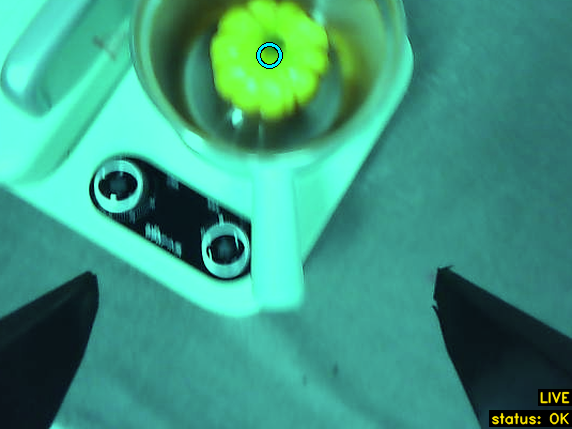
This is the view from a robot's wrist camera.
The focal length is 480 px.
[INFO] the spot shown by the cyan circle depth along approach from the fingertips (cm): 21.0
